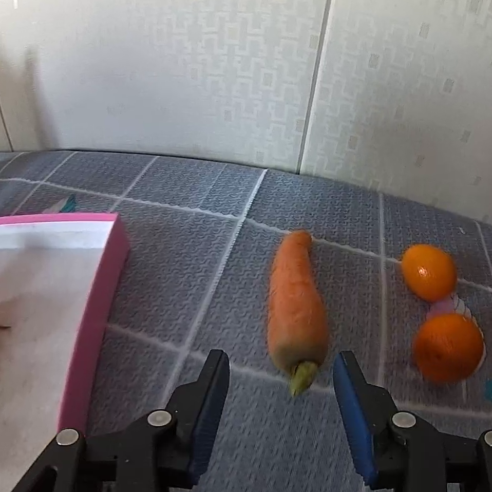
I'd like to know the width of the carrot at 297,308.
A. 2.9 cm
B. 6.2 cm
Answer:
A. 2.9 cm
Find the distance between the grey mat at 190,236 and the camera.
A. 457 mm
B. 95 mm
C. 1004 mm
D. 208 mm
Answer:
D. 208 mm
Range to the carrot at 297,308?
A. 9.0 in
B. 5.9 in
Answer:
B. 5.9 in
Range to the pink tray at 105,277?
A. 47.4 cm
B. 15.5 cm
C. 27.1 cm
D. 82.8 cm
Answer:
B. 15.5 cm
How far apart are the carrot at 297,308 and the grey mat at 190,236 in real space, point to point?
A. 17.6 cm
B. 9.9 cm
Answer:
B. 9.9 cm
